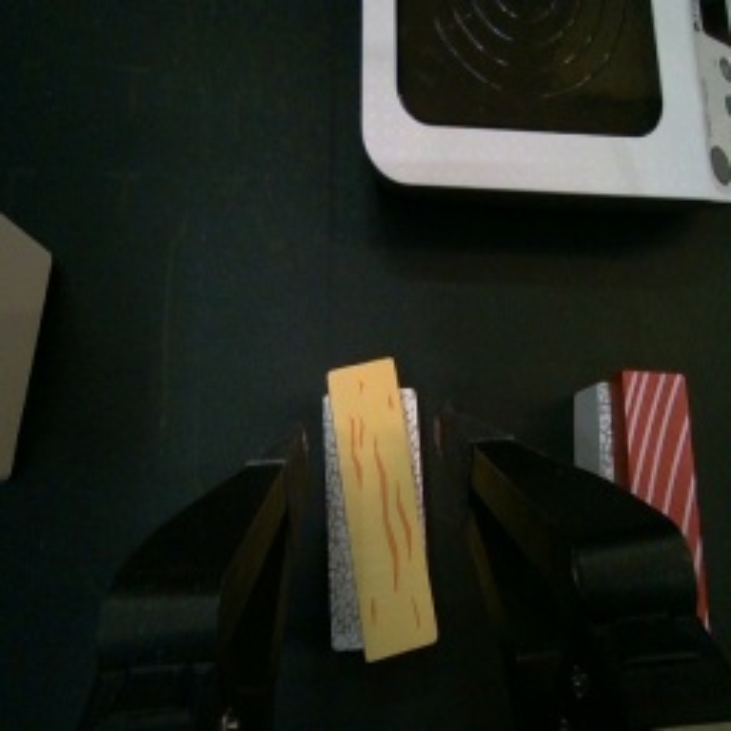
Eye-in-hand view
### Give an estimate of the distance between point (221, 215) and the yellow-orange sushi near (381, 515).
approximately 5.0 inches

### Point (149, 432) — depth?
approximately 7.5 inches

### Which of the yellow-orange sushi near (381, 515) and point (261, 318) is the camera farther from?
point (261, 318)

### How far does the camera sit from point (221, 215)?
approximately 8.1 inches

